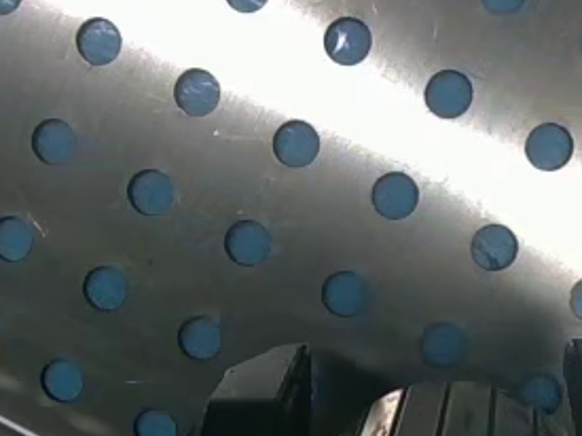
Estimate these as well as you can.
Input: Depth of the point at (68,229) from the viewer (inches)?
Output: 4.8
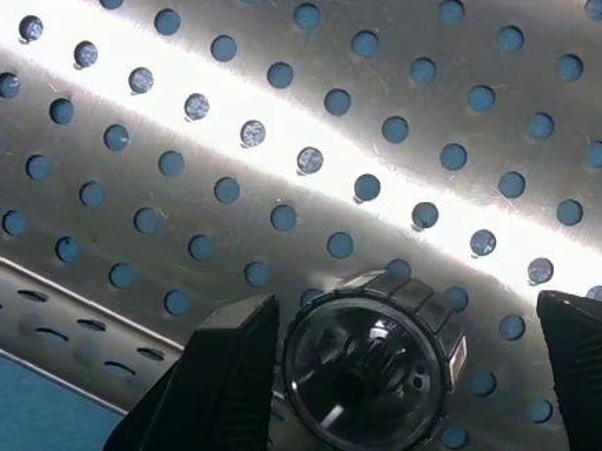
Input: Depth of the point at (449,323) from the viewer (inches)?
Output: 4.8
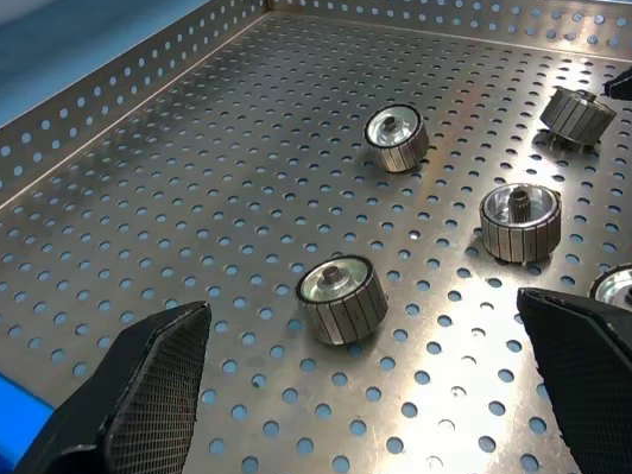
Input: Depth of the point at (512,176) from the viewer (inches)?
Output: 11.3
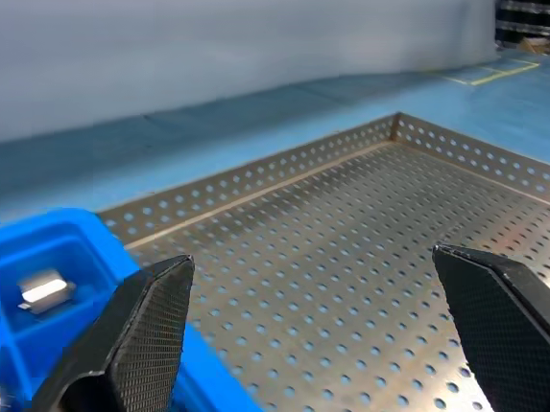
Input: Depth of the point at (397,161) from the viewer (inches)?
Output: 18.0
